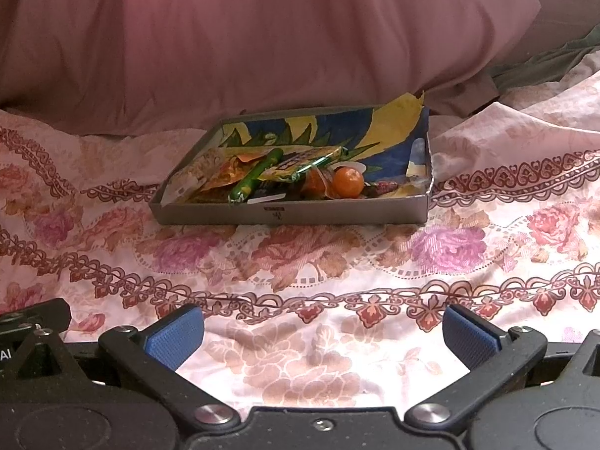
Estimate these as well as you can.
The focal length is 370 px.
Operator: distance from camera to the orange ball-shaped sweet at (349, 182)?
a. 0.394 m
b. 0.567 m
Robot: a. 0.394 m
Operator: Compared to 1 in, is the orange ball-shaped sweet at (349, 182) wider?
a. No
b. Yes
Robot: b. Yes
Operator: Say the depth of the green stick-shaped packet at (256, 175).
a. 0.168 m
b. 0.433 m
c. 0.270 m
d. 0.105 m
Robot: b. 0.433 m
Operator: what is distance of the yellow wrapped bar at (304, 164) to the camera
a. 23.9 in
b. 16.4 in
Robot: b. 16.4 in
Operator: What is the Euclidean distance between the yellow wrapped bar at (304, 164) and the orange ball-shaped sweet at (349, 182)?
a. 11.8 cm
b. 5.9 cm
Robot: b. 5.9 cm
